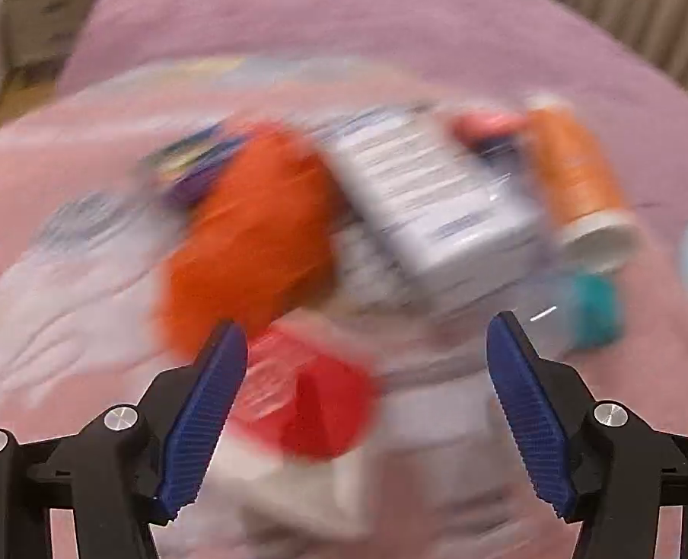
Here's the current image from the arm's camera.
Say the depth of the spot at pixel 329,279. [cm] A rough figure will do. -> 23
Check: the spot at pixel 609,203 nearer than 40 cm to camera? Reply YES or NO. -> YES.
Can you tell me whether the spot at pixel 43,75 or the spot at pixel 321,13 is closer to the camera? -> spot at pixel 321,13
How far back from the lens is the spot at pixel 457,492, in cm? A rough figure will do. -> 19
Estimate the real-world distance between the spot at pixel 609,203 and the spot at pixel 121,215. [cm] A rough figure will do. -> 29
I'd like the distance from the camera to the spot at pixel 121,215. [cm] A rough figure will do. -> 26
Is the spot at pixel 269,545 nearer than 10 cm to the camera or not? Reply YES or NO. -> NO.
